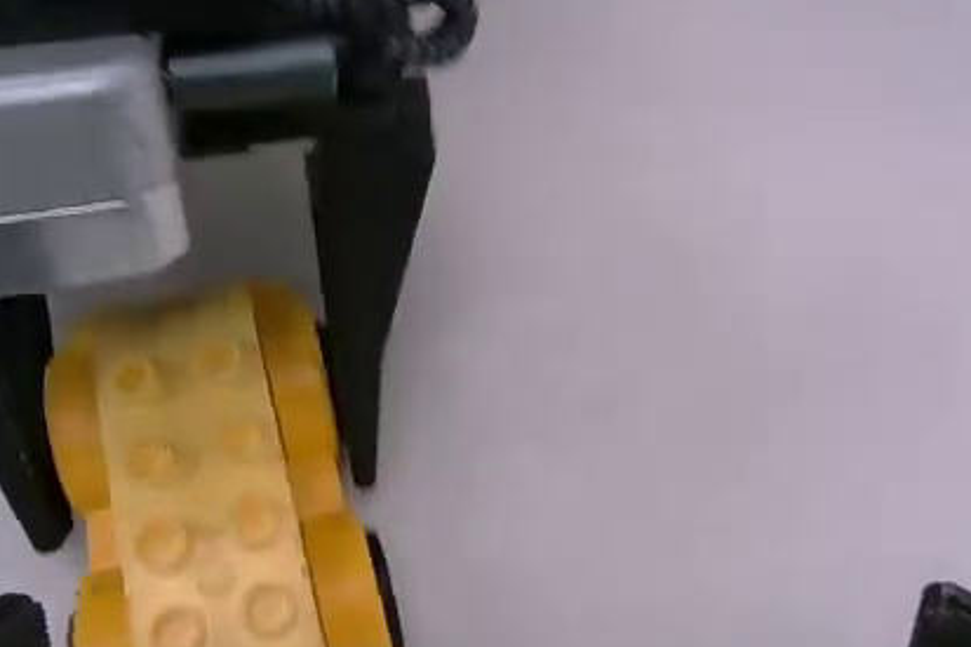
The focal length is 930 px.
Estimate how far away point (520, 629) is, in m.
0.201
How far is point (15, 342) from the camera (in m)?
0.170
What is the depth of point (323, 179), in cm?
15.9
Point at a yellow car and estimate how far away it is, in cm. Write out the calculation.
Pixel: (203, 530)
Opposite edges: (85, 565), (349, 505)
Apparent span = √((349 − 85)² + (565 − 505)²) = 271 px
Physical span ≈ 4.9 cm
Distance from the camera = focal length × physical span / apparent span = 930 × 4.9 / 271 = 16.8 cm
